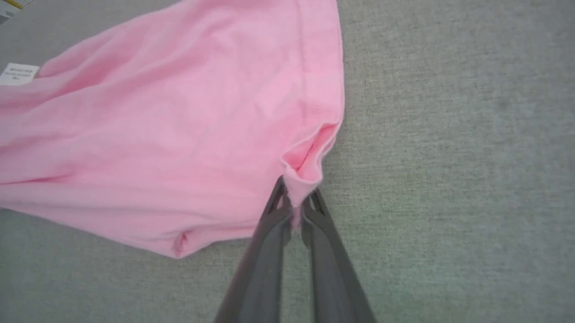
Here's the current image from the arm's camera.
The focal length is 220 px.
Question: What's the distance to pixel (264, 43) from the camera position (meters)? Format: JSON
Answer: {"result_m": 0.125}

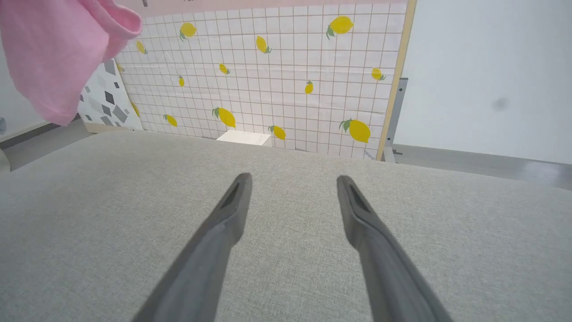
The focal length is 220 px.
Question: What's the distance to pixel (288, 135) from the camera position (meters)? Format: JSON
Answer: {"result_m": 0.964}

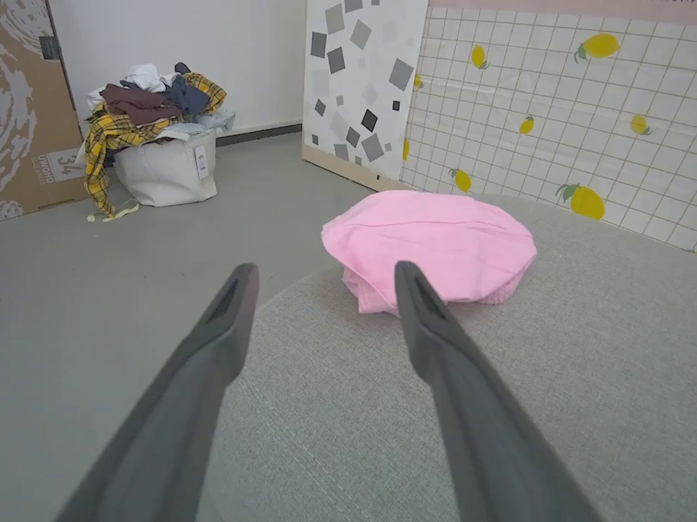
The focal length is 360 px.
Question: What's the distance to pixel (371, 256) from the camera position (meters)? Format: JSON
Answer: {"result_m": 0.290}

